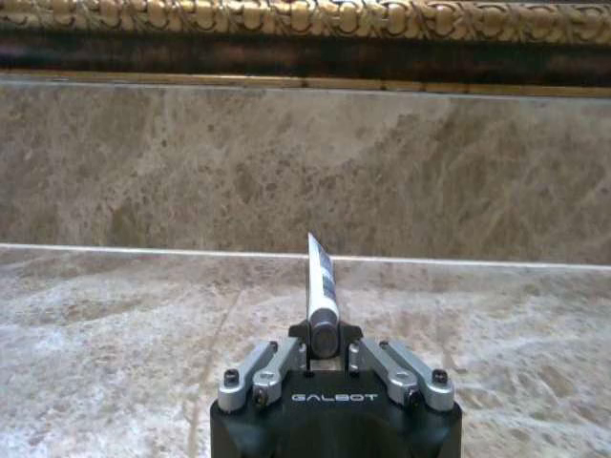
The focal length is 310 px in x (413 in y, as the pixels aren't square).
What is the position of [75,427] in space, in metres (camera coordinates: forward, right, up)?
(0.160, -0.120, -0.075)

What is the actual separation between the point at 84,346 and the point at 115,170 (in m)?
0.14

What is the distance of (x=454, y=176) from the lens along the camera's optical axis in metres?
0.29

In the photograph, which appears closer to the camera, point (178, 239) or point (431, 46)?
point (431, 46)

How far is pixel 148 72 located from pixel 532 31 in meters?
0.33

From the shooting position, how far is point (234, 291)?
264mm

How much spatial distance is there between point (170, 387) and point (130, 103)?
0.671ft

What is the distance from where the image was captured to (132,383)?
184mm

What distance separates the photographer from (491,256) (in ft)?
1.03

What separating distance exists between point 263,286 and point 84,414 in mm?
139

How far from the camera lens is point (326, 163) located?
0.29 m

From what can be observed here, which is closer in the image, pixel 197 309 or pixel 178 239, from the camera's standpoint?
pixel 197 309

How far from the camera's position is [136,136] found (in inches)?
11.45

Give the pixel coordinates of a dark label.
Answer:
(327, 284)

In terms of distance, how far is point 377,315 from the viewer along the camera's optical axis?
243 mm

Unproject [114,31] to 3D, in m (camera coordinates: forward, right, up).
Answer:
(0.258, -0.161, 0.128)

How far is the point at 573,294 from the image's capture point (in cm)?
27.3
